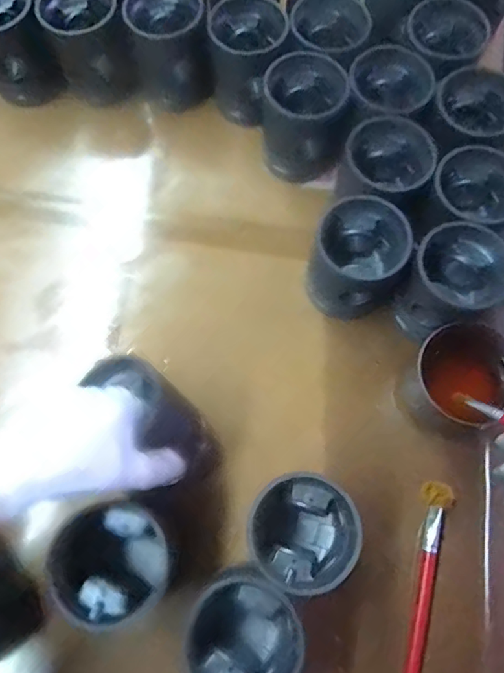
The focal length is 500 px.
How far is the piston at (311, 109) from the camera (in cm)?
58.4
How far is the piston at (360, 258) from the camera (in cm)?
52.3
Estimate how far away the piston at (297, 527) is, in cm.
45.3
